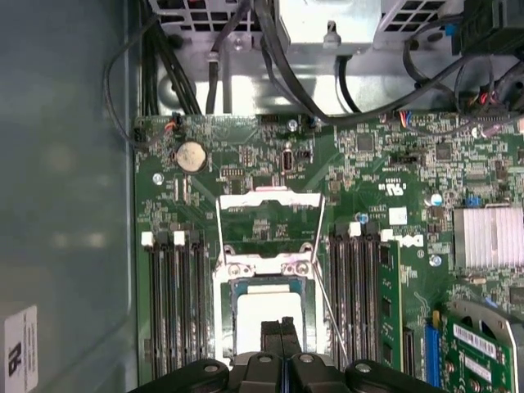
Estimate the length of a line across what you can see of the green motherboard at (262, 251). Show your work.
Real size ≈ 23.1 cm
Edge pixels: (136, 251), (471, 251)
Size in pixels = 471 - 136 = 335 px
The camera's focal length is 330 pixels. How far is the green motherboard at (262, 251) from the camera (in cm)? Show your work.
Depth = focal length * real size / size in pixels = 330 * 23.1 / 335 = 22.8 cm
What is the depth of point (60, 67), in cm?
14.3
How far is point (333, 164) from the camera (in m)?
0.231
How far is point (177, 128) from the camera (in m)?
0.213
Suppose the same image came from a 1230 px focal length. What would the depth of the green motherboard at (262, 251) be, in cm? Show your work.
Depth = focal length * real size / size in pixels = 1230 * 23.1 / 335 = 84.8 cm
